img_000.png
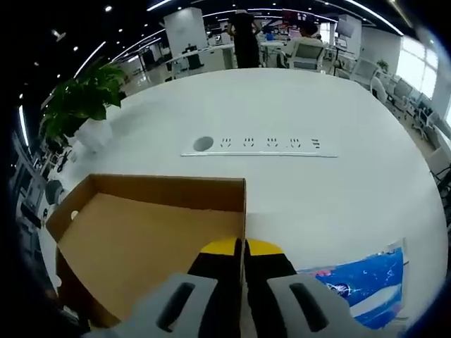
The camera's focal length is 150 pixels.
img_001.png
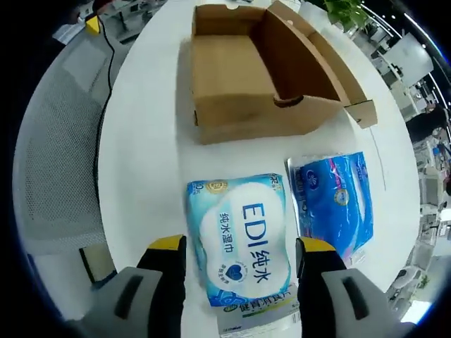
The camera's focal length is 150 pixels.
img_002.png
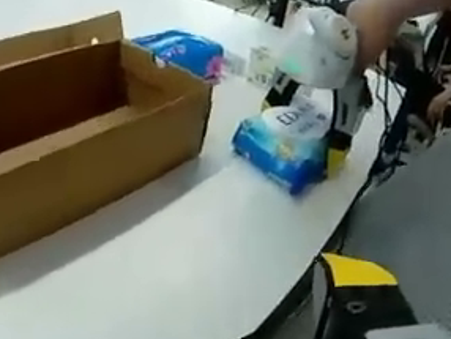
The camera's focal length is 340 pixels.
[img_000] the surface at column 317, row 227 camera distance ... 17 cm.
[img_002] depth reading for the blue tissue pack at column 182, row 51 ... 46 cm.
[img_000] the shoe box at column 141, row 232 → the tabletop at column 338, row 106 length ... 56 cm.
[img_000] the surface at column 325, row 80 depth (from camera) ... 51 cm.
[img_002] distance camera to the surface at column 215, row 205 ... 33 cm.
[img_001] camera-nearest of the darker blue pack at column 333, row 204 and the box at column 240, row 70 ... The darker blue pack.
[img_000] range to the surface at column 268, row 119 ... 32 cm.
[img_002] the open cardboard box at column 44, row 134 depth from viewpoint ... 34 cm.
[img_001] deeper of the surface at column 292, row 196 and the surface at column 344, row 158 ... The surface at column 292, row 196.
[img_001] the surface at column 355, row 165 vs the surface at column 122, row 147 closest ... The surface at column 355, row 165.
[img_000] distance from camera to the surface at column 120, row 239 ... 15 cm.
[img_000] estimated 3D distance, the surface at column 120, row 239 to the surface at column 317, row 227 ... 28 cm.
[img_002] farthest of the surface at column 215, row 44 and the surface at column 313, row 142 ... The surface at column 215, row 44.
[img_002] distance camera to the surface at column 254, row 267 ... 29 cm.
